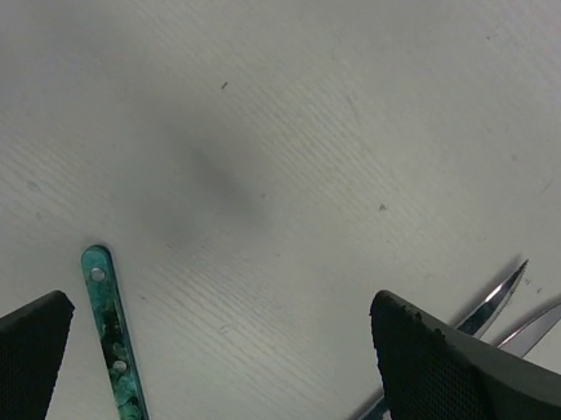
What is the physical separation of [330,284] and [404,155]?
2.65 inches

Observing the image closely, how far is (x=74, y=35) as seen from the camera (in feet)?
0.654

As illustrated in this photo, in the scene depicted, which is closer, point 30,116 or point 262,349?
point 30,116

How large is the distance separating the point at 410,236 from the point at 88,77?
158 millimetres

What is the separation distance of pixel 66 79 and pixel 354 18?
121mm

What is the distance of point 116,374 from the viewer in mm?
225

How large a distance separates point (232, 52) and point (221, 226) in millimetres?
74

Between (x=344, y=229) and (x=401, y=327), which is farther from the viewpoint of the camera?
(x=344, y=229)

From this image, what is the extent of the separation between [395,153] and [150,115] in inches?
4.26

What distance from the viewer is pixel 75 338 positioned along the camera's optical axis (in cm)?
22.4

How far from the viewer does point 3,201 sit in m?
0.207

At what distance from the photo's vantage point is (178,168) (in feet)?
0.709

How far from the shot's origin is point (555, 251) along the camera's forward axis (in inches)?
9.96

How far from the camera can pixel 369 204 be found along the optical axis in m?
0.233

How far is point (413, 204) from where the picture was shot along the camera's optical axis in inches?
9.31

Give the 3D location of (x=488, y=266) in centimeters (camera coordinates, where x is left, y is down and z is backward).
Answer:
(-10.0, 2.8, -24.9)

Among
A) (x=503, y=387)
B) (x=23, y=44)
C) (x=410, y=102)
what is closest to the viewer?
(x=503, y=387)

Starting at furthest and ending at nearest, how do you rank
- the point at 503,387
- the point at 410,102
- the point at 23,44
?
the point at 410,102 > the point at 23,44 > the point at 503,387

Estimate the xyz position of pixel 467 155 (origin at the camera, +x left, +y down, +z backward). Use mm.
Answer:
(-84, -24, -236)

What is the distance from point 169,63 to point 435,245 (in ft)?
0.477

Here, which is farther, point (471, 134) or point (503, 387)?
point (471, 134)

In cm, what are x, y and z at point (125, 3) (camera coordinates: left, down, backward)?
(6.2, -8.2, -20.0)

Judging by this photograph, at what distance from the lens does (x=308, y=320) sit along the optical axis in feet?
0.788
